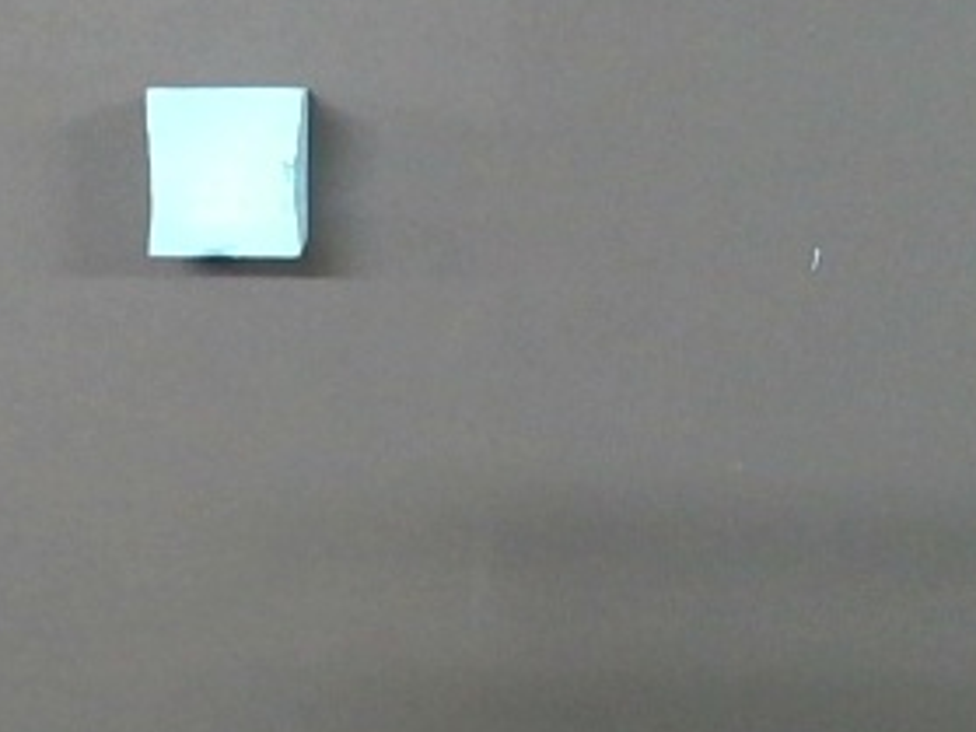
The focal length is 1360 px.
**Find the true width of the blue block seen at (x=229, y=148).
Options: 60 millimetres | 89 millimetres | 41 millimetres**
60 millimetres

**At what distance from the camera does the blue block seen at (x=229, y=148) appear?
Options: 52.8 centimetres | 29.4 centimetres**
52.8 centimetres

